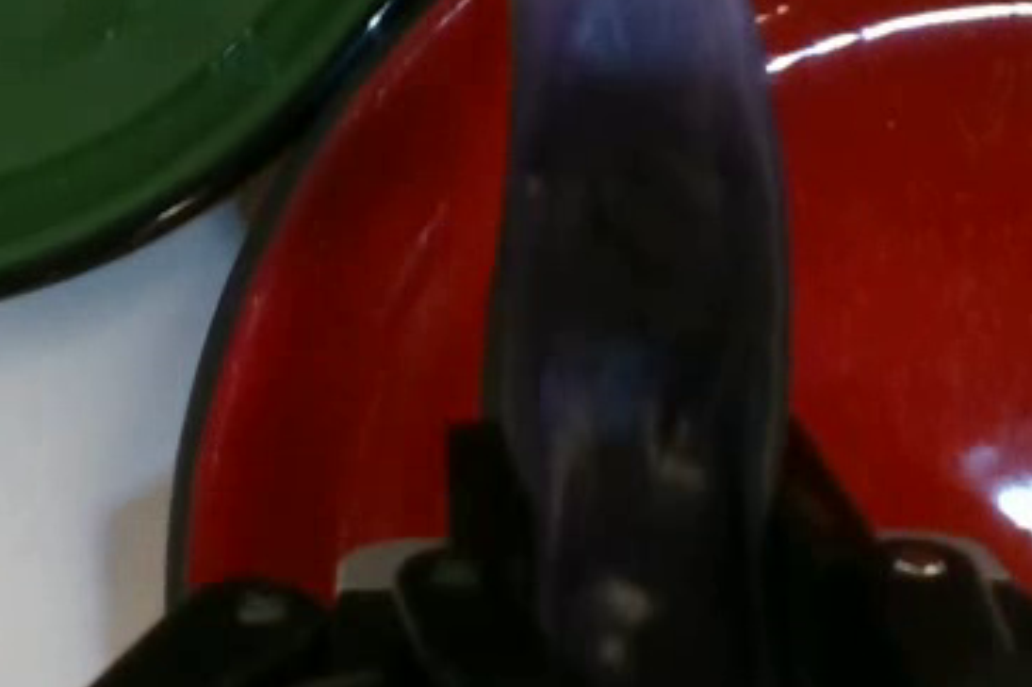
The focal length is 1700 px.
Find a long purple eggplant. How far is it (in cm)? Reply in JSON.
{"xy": [637, 346], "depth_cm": 15.8}
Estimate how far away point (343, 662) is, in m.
0.138
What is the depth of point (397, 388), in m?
0.261
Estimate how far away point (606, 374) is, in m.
0.158
